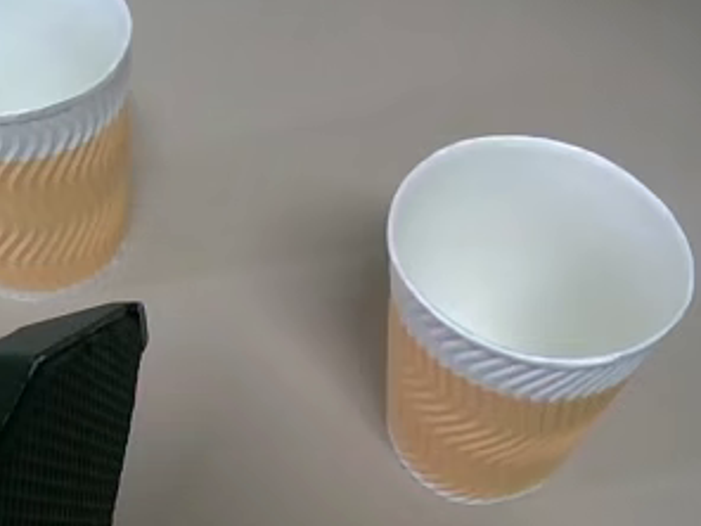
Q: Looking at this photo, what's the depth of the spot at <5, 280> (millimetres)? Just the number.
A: 291
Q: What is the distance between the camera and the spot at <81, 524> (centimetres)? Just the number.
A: 8.3
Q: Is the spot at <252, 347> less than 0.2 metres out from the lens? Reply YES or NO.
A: NO
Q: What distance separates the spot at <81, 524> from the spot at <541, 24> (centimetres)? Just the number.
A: 37.3
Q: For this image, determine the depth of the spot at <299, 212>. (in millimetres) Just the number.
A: 334
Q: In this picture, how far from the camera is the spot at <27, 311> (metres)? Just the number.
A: 0.299
